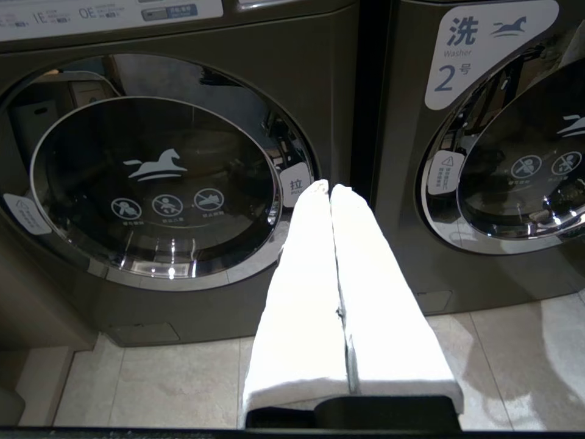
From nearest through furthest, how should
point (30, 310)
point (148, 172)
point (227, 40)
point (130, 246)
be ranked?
point (227, 40) → point (148, 172) → point (130, 246) → point (30, 310)

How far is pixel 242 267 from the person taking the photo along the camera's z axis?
85.1cm

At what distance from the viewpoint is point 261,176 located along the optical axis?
69.3 cm

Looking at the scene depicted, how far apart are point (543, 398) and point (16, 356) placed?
139.3 cm

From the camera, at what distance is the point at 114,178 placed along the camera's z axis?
0.67 meters

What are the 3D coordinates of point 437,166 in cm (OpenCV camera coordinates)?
(25.3, -9.2, 69.5)

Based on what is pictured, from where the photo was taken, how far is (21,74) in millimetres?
506

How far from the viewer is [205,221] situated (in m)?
0.76

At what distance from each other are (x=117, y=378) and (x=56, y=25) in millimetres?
936

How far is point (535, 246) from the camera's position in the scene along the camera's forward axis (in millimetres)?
877

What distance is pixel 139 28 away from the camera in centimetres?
47.6

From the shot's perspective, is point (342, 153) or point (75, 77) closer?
point (75, 77)

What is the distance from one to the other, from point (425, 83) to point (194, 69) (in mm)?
325

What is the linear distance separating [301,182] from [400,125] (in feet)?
0.62

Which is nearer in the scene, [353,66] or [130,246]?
[353,66]

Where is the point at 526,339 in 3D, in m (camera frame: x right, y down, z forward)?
(0.637, 0.327, 1.077)

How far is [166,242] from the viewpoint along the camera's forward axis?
2.586 ft

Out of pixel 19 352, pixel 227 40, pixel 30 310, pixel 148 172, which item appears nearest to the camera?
pixel 227 40

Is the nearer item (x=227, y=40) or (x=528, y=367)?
(x=227, y=40)

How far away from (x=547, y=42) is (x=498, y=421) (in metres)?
0.85

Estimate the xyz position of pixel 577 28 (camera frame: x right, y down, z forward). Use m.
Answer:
(0.379, -0.253, 0.530)

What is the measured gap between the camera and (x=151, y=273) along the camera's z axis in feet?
2.70

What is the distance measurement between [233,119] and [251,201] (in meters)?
0.18
